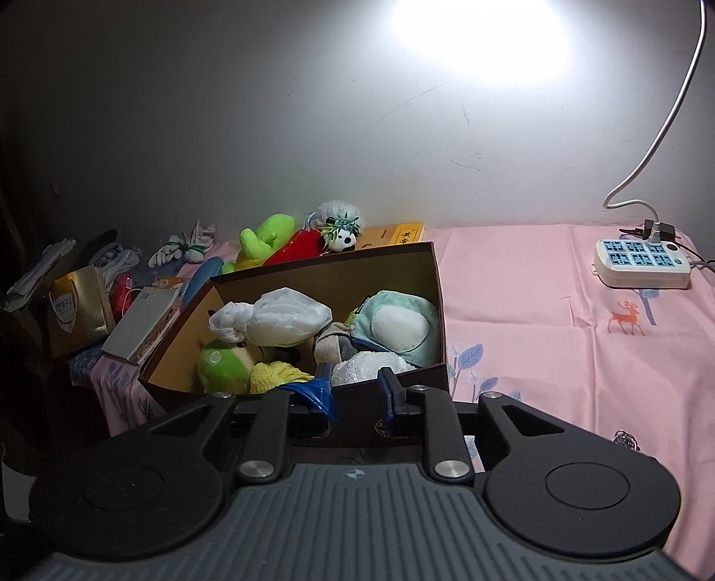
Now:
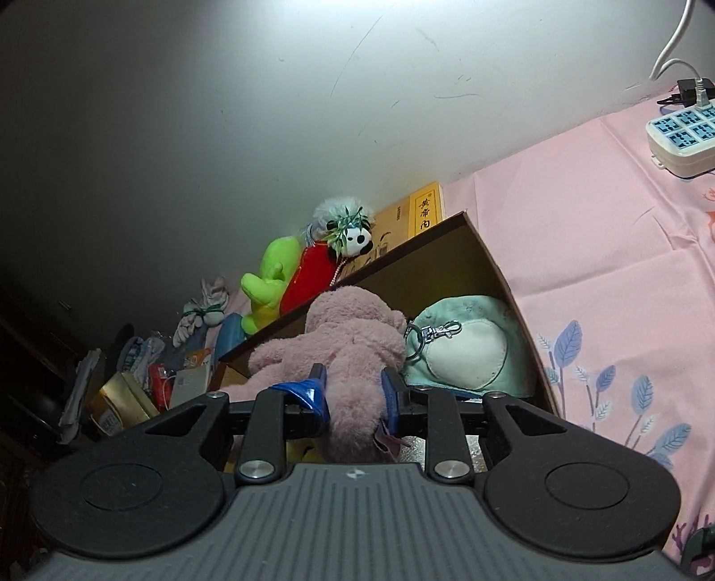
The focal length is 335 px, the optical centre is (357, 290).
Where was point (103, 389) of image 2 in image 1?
[71, 275]
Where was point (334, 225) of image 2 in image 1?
[332, 221]
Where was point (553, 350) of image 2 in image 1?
[458, 357]
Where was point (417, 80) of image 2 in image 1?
[443, 142]
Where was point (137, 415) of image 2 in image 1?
[92, 310]
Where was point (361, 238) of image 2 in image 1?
[348, 240]
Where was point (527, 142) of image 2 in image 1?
[505, 221]
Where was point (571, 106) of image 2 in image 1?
[551, 207]
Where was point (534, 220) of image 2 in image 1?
[482, 275]
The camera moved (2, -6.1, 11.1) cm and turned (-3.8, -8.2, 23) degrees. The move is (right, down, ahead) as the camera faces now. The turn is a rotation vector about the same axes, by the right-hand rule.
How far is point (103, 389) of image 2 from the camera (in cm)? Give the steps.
Same point in image 1: (71, 275)
Lens distortion: too large to triangulate
Depth ~ 63.4 cm
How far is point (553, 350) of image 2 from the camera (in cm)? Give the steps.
Same point in image 1: (458, 357)
Lens distortion: too large to triangulate
Depth ~ 25.1 cm
